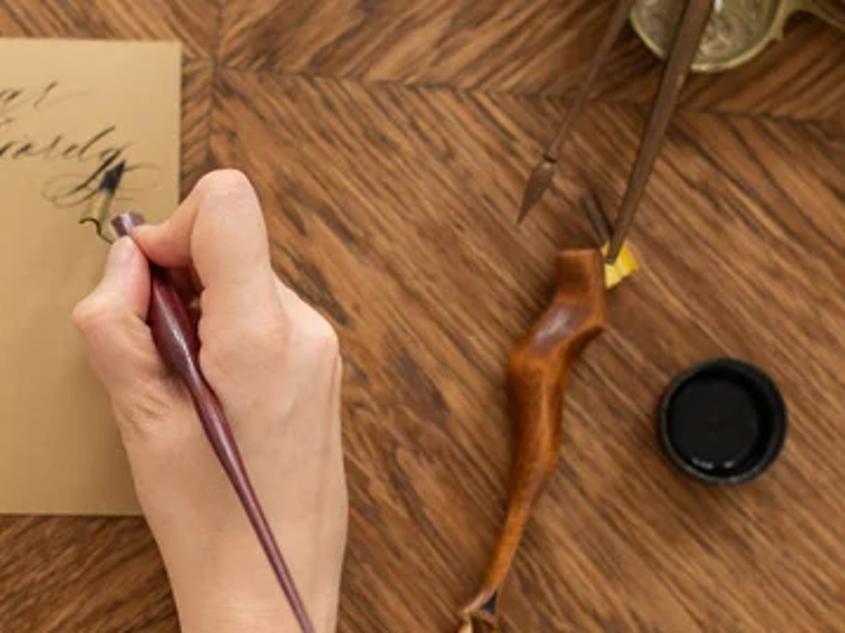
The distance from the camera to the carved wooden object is 469 millimeters.
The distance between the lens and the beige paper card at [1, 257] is 476 millimeters.
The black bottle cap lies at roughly 479 millimeters from the camera.
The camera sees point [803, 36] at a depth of 479 millimeters.
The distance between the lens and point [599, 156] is 481 millimeters.
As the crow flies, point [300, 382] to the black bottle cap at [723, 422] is 147 millimeters.
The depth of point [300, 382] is 444 millimeters.
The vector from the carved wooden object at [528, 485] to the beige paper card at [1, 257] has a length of 190 millimeters.
